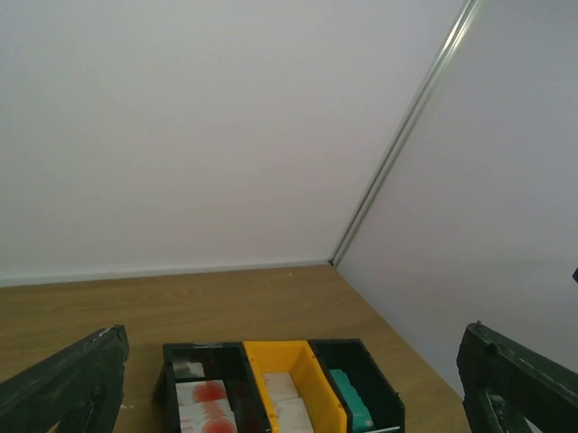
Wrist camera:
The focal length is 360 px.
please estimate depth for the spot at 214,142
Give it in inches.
25.9
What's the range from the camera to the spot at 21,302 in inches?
21.2
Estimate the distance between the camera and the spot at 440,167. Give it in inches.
34.0
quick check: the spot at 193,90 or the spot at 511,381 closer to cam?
spot at 511,381
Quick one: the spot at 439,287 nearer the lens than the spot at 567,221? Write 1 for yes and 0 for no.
0
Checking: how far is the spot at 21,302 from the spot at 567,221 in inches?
37.8
